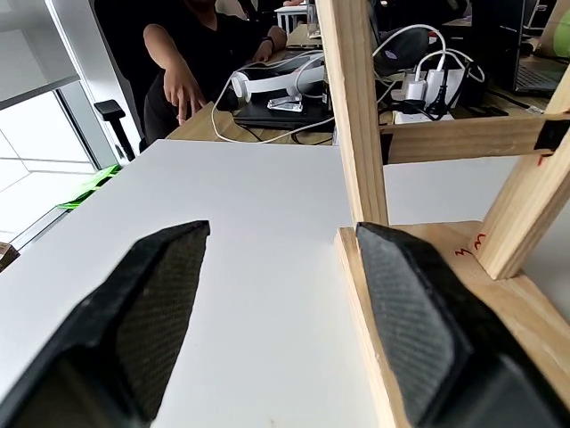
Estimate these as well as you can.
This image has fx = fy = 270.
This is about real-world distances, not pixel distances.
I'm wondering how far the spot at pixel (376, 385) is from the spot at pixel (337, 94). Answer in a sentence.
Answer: In the real scene, the spot at pixel (337, 94) and the spot at pixel (376, 385) are separated by 18.5 centimeters, point to point.
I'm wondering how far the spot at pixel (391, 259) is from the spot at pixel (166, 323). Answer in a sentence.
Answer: In the real scene, the spot at pixel (166, 323) and the spot at pixel (391, 259) are separated by 6.1 centimeters, point to point.
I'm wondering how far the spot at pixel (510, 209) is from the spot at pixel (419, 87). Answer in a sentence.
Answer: In the real scene, the spot at pixel (419, 87) and the spot at pixel (510, 209) are separated by 41.1 centimeters, point to point.
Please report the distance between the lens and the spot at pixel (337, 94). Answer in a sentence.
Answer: Looking through the camera, the spot at pixel (337, 94) is about 15.4 centimeters away.
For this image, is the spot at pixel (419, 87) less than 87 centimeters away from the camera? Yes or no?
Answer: Yes
